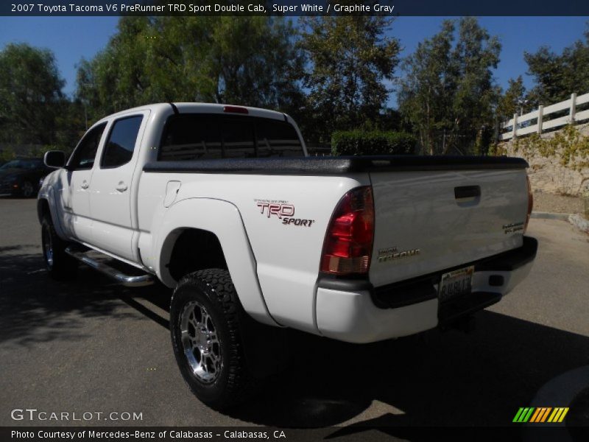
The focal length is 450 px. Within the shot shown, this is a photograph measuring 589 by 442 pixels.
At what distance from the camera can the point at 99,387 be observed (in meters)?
3.20

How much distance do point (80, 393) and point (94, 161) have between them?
7.82ft

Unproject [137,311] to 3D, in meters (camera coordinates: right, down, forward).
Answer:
(-1.65, 0.95, 4.74)

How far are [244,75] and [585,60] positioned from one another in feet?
60.5

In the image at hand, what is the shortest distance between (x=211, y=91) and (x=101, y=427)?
70.0 ft

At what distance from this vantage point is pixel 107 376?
3.36 metres

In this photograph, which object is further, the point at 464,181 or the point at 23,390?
the point at 23,390

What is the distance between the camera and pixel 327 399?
3.05m

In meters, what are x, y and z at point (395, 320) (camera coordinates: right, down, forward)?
(0.50, 0.49, 2.26)

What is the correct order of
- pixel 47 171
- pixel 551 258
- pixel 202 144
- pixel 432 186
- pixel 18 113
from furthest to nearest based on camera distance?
pixel 18 113 → pixel 47 171 → pixel 551 258 → pixel 202 144 → pixel 432 186

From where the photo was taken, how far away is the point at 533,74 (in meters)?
28.9

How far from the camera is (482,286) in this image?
2.98m

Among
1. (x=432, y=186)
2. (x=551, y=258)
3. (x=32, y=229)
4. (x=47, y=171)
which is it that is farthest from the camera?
(x=47, y=171)

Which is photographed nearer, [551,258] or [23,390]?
[23,390]

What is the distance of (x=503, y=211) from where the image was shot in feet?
9.85

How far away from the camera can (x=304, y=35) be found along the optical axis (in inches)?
934

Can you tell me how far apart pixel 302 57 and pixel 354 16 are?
3.50m

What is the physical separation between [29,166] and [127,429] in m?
18.3

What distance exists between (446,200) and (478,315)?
250cm

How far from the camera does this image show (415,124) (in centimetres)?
2542

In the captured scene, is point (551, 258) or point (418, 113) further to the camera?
point (418, 113)

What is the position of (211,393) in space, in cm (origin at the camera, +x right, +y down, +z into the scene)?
(-51, 107, 281)

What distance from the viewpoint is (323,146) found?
2369 cm
